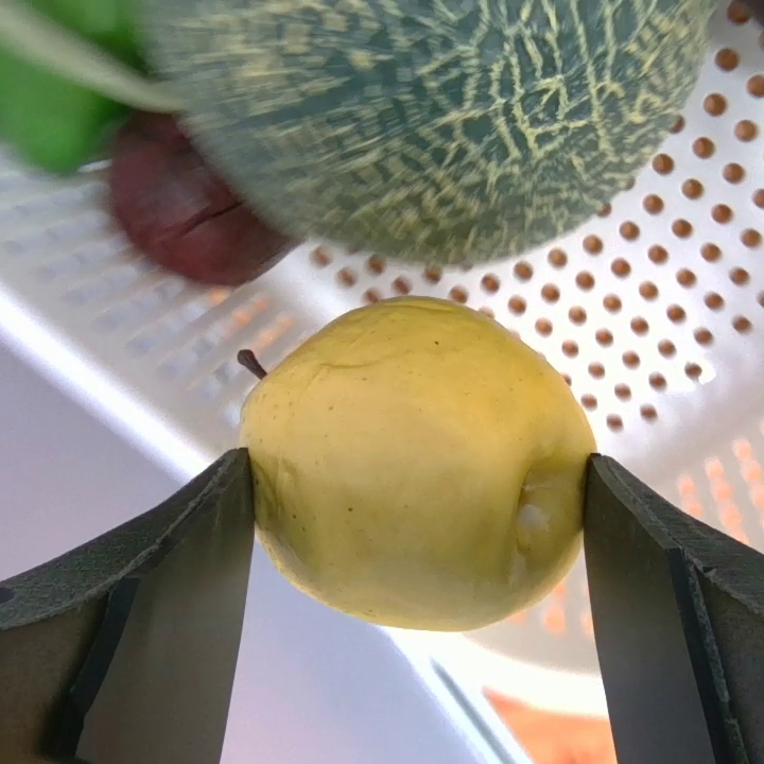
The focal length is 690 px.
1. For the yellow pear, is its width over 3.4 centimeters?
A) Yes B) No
A)
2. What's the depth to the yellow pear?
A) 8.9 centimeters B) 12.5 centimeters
B)
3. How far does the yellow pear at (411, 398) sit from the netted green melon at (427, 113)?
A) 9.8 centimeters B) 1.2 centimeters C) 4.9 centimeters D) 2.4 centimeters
C)
